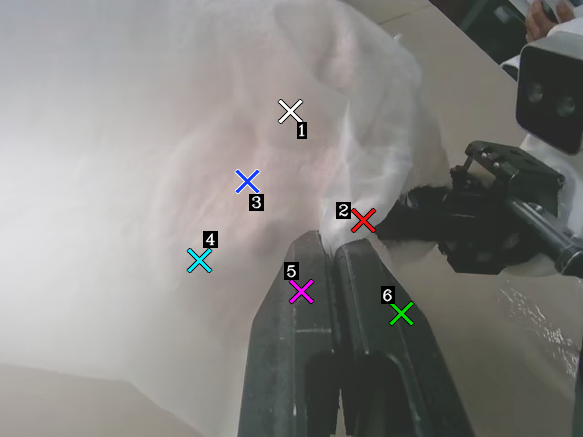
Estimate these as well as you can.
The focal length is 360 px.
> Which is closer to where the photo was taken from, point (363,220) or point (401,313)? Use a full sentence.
Of point (363,220) and point (401,313), the camera is closer to point (401,313).
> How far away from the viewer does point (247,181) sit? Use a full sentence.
From where the picture was taken, point (247,181) is about 106 millimetres away.
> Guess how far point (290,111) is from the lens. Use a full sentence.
Point (290,111) sits 111 millimetres from the camera.
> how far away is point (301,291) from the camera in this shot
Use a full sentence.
The distance from the camera to point (301,291) comes out to 68 millimetres.
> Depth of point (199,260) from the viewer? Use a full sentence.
The scene depth at point (199,260) is 99 millimetres.
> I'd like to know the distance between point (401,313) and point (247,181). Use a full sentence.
The straight-line distance between point (401,313) and point (247,181) is 60 millimetres.
